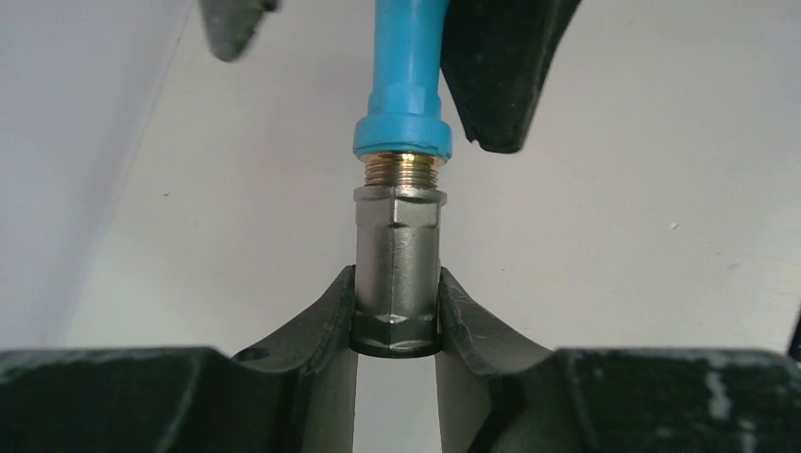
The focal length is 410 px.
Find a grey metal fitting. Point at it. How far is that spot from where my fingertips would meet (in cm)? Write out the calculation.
Where the fingertips would meet: pixel (398, 276), depth ~ 14.9 cm
Grey metal fitting: pixel (396, 326), depth ~ 10.5 cm
Forward = object depth - fingertip depth = 10.5 - 14.9 = -4.4 cm
Right of the fingertips ~ 0.0 cm
Down from the fingertips ~ 0.8 cm
Total distance = sqrt(forward**2 + right**2 + down**2) = sqrt((-4.4)**2 + 0.0**2 + 0.8**2) = 4.5 cm
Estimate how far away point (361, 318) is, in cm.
10.9
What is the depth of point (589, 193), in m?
0.290
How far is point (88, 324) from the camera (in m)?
0.554
